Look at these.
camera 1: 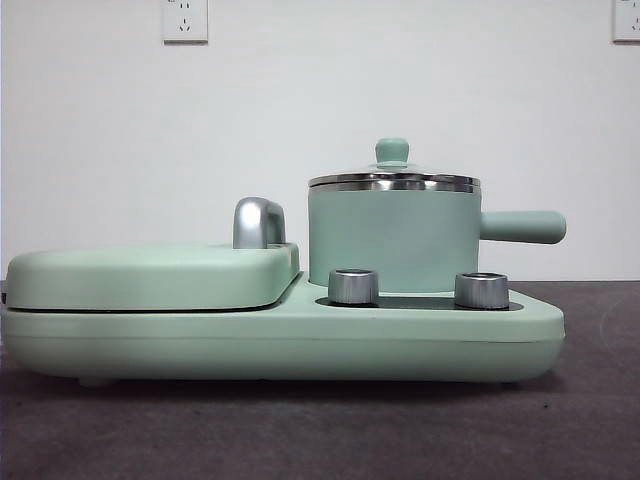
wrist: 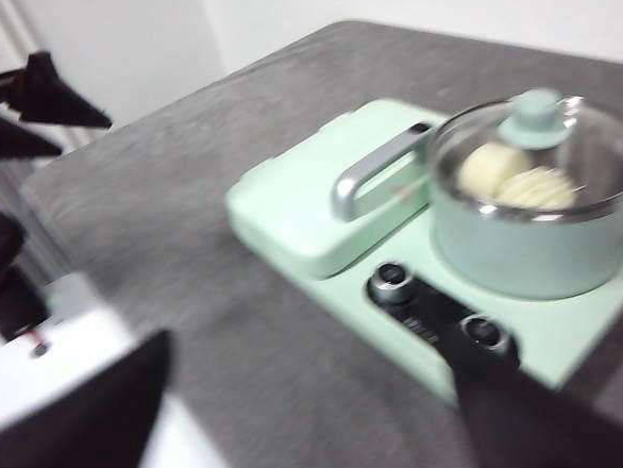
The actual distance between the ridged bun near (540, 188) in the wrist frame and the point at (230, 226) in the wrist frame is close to 36.5 cm.
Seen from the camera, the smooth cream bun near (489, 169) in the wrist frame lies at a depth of 39.1 cm.
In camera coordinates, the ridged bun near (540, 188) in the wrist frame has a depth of 36.4 cm.
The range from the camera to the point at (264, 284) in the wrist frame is 51.6 cm.
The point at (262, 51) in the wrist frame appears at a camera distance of 142.1 cm.
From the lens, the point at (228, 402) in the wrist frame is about 42.0 cm away.
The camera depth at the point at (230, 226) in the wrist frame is 60.3 cm.
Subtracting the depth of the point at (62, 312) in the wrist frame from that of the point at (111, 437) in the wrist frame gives -45.8 cm.
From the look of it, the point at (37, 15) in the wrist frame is 126.0 cm from the camera.
